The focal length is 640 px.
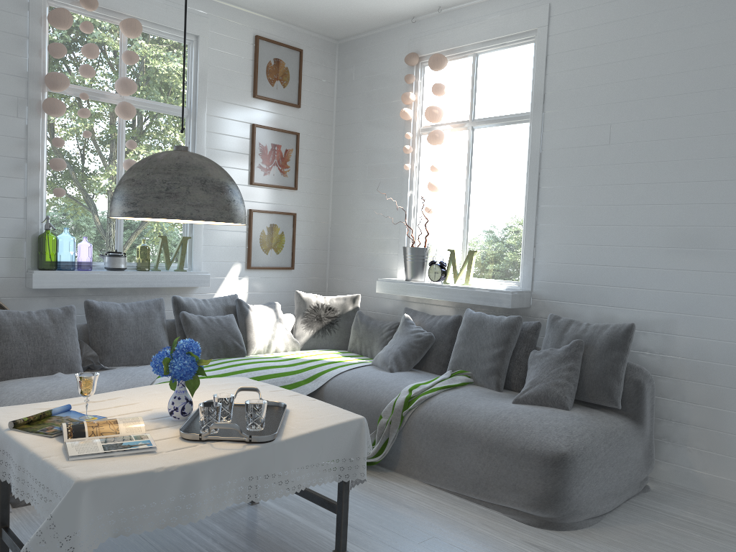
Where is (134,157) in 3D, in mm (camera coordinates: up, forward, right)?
(1100, 5402, -1983)

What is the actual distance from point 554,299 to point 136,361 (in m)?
3.26

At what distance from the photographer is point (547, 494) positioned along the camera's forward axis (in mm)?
3529

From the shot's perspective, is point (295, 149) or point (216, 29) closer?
point (216, 29)

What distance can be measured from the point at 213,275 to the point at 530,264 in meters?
2.87

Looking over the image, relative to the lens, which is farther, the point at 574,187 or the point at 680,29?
the point at 574,187

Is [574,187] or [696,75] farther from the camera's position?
[574,187]

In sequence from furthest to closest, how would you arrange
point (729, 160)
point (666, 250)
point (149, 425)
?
point (666, 250) > point (729, 160) > point (149, 425)

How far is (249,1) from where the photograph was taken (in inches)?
227

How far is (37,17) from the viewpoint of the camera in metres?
4.73

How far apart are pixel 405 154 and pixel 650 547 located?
397 centimetres

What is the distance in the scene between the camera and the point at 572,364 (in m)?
4.21

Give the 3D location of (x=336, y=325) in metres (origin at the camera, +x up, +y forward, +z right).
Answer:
(-0.36, 6.02, -0.30)

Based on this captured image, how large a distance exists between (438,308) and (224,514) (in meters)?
2.93

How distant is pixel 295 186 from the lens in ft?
21.3

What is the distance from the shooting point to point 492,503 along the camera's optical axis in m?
3.78

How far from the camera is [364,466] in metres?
2.90

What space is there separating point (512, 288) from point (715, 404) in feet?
5.66

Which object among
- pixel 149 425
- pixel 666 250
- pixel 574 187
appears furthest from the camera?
pixel 574 187

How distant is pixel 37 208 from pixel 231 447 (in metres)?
3.30

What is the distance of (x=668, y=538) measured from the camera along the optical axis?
349cm

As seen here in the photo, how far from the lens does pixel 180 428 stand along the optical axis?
260 centimetres

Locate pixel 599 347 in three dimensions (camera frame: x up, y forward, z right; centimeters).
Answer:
(-40, 424, 154)
